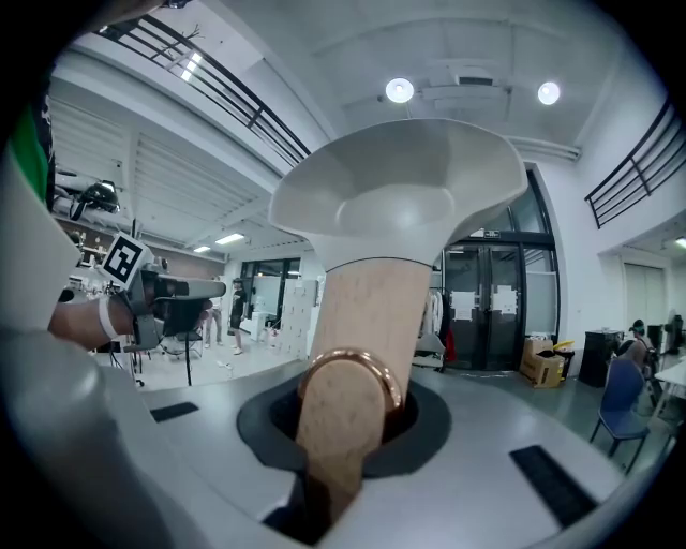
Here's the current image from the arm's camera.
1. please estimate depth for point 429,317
263.0 centimeters
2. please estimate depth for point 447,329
249.0 centimeters
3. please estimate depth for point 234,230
351.0 centimeters
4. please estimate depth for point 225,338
395.7 centimeters
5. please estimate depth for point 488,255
278.7 centimeters
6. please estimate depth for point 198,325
22.8 centimeters
